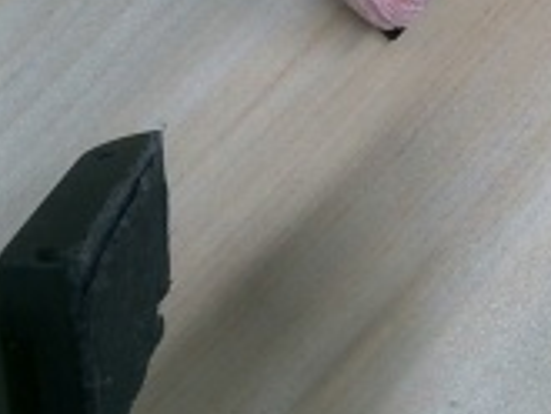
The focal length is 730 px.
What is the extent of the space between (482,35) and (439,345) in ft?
0.212

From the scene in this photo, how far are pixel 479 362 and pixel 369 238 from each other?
1.26 inches

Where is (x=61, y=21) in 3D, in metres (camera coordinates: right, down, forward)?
(-0.042, -0.037, 0.143)

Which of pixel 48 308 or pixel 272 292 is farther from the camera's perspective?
pixel 272 292

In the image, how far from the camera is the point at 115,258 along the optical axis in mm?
79

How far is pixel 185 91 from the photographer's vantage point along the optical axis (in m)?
0.143

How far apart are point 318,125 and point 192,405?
0.191 ft

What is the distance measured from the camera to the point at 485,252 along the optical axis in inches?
5.70

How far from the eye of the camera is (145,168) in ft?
0.301

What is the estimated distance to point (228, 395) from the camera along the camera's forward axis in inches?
5.45

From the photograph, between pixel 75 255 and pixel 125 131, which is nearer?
pixel 75 255

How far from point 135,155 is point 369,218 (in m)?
0.064

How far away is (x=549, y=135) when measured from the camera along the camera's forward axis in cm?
14.8

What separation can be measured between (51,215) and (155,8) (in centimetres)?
7.7

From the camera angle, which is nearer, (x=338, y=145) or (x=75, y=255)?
(x=75, y=255)

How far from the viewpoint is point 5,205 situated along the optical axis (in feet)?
0.454

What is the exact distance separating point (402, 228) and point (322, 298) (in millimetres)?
21

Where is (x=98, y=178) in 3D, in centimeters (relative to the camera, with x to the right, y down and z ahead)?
(-2.1, -0.3, 8.7)

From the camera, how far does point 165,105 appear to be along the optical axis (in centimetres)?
14.3

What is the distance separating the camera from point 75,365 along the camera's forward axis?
72mm

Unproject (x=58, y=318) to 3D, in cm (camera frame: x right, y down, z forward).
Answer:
(-2.0, 1.0, 7.1)
